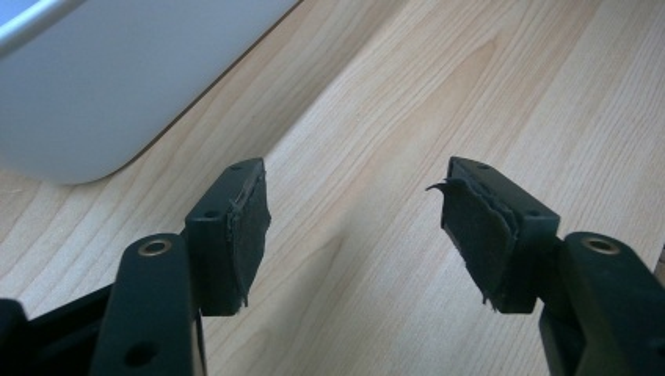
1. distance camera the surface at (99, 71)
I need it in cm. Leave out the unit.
10.6
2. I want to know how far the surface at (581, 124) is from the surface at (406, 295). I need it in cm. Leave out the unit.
13.2
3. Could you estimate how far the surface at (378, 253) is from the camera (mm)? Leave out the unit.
149
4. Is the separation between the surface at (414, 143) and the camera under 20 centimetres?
Yes
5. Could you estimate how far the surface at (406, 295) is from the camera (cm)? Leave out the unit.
14.5
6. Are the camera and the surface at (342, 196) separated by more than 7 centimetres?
Yes
